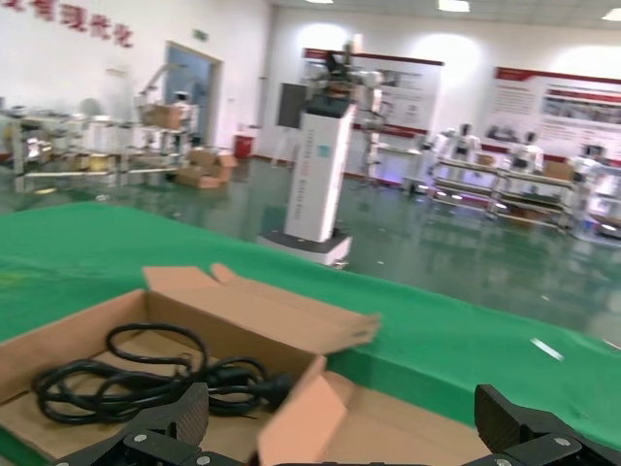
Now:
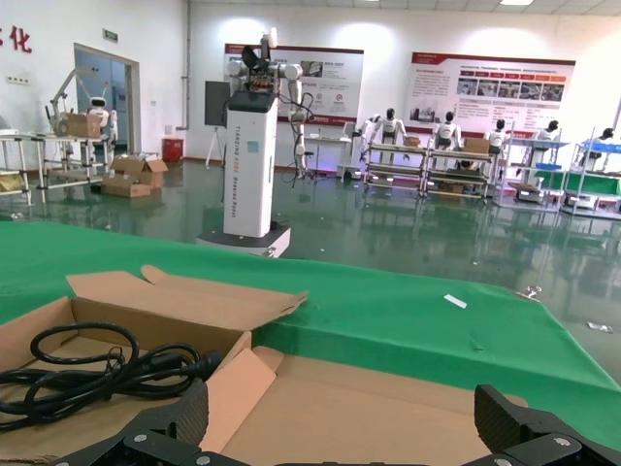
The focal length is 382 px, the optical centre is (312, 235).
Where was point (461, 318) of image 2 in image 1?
[554, 372]
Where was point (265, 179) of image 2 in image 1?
[332, 184]
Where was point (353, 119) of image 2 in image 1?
[424, 132]
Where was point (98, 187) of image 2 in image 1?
[172, 176]
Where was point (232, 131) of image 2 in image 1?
[304, 134]
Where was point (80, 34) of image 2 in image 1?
[173, 33]
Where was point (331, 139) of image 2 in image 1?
[400, 150]
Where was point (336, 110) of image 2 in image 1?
[408, 121]
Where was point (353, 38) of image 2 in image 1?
[435, 49]
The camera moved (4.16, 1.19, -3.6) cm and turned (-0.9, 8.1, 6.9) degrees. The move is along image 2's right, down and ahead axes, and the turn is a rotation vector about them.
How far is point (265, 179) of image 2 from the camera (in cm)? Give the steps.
Match in image 1: (332, 184)
Lens distortion: small
Corrected for the turn = (332, 184) rotated by (0.9, -8.1, -6.9) degrees = (271, 179)
Disparity in x = 271 − 265 = 6 px, too small to triangulate
Estimated depth ≈ 256.7 cm
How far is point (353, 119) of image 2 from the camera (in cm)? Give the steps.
Match in image 1: (424, 132)
Lens distortion: small
Corrected for the turn = (424, 132) rotated by (0.9, -8.1, -6.9) degrees = (355, 119)
Disparity in x = 355 − 353 = 2 px, too small to triangulate
Estimated depth ≈ 635.9 cm
